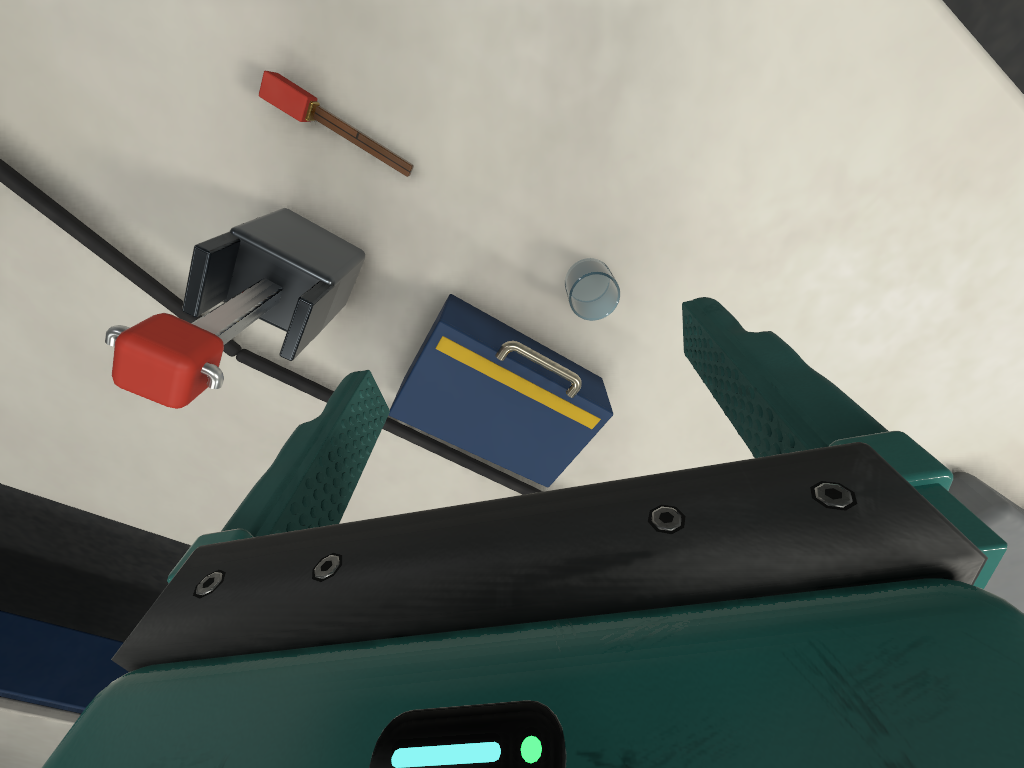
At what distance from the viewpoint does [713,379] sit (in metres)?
0.120

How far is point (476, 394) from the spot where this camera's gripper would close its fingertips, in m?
0.400

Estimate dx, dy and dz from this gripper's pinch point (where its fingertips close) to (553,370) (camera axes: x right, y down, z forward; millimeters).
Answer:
(45, -8, 345)

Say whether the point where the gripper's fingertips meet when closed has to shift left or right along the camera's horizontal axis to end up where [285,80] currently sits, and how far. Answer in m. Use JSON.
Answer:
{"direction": "left", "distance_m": 0.239}

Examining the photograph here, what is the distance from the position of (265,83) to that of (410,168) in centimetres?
15.6

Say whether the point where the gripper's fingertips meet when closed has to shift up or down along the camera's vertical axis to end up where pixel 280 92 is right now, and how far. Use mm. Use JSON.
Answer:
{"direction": "up", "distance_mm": 290}

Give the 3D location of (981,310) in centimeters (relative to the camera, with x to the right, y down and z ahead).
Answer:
(64.2, -10.0, 57.8)

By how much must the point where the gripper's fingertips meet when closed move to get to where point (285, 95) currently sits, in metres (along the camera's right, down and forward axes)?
(-0.237, -0.288, 0.282)

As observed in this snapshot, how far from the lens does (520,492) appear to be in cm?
73.2

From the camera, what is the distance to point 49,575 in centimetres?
230.1

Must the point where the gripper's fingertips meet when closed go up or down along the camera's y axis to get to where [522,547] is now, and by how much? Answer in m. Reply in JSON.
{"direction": "down", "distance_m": 0.031}

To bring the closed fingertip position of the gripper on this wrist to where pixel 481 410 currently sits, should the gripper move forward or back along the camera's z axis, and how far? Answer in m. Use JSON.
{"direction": "forward", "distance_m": 0.409}

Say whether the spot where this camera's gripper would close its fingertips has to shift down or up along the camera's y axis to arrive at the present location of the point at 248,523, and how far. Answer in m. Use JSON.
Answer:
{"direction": "down", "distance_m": 0.040}

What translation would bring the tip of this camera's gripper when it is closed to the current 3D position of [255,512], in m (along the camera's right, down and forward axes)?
(-0.064, 0.039, -0.053)

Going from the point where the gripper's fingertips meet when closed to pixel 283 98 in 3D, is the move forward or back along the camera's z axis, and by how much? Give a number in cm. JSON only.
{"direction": "forward", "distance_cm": 28.3}

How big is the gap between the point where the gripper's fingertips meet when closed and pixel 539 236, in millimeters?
423

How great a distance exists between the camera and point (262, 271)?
442 millimetres

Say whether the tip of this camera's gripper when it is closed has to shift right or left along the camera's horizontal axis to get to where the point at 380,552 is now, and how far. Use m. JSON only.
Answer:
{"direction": "left", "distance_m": 0.024}
